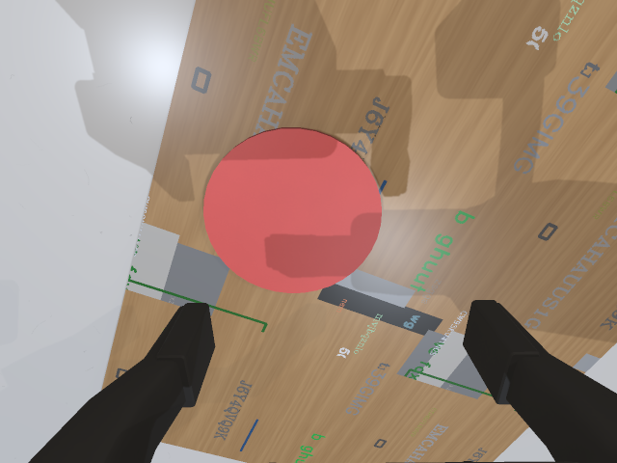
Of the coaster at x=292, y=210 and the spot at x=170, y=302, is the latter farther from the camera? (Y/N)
Y
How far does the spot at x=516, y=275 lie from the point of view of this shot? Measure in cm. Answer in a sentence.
Along the camera's viewing axis, the spot at x=516, y=275 is 19.3 centimetres out.
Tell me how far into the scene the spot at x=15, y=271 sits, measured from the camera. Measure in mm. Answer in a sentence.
The estimated depth of the spot at x=15, y=271 from the camera is 189 millimetres.
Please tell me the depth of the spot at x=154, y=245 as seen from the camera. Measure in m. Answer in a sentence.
The camera sees the spot at x=154, y=245 at a depth of 0.182 metres.
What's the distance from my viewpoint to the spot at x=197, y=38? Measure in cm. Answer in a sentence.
The estimated depth of the spot at x=197, y=38 from the camera is 14.1 centimetres.
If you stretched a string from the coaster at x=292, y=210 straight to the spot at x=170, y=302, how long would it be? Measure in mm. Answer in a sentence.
In the real scene, the coaster at x=292, y=210 and the spot at x=170, y=302 are separated by 91 millimetres, point to point.
